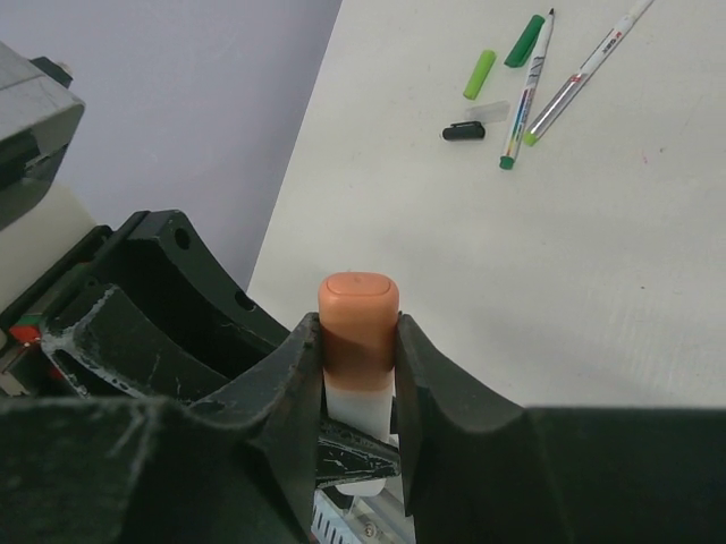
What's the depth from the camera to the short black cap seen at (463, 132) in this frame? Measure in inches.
15.0 in
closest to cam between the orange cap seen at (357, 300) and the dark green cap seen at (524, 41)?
The orange cap
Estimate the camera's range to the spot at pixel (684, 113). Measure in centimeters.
26.0 cm
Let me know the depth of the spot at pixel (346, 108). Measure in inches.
22.2 in
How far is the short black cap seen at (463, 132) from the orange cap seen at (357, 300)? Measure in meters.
0.300 m
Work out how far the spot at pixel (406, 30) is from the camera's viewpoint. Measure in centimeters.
50.2 cm
